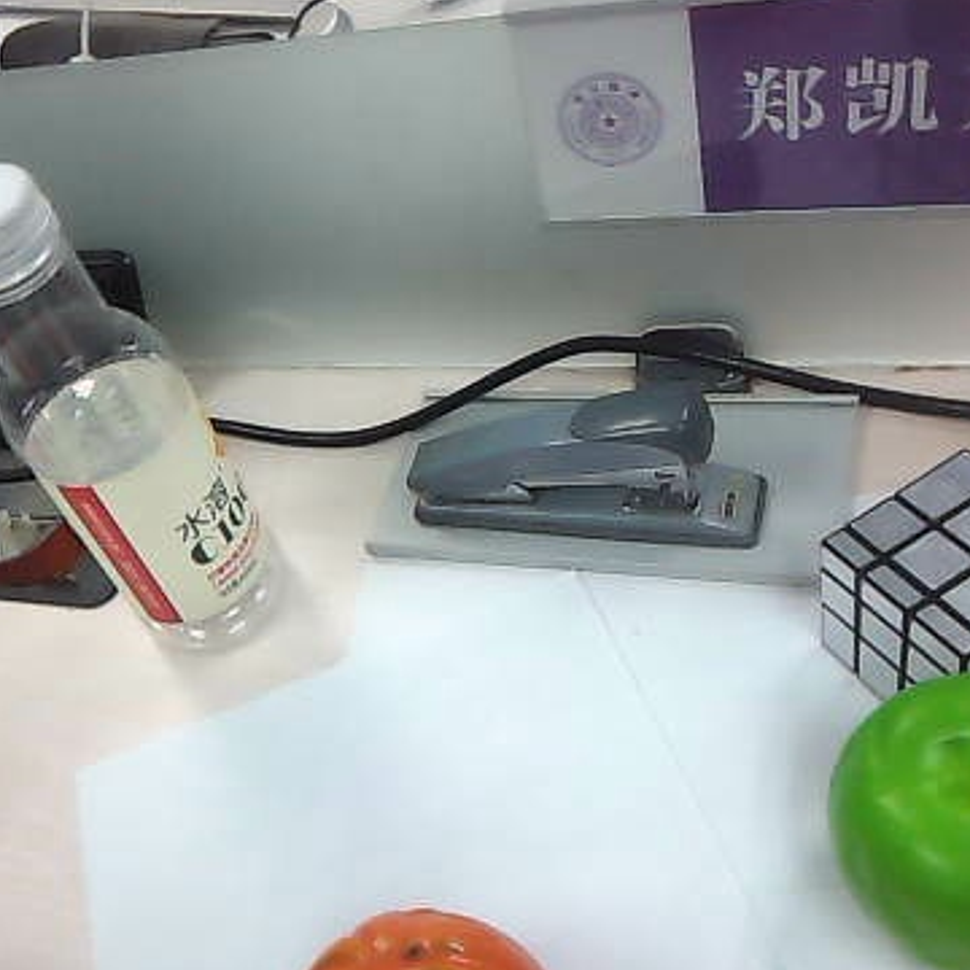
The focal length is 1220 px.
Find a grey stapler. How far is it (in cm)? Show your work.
Location: (615, 467)
Edge pixels: (421, 444), (730, 467)
Size in pixels = sqrt((730 - 421)^2 + (467 - 444)^2) = 310 px
Actual size: about 11.8 cm
Distance from the camera = focal length * actual size / size in pixels = 1220 * 11.8 / 310 = 46.4 cm
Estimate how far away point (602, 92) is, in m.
0.42
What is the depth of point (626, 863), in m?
0.39
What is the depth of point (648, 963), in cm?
36.9
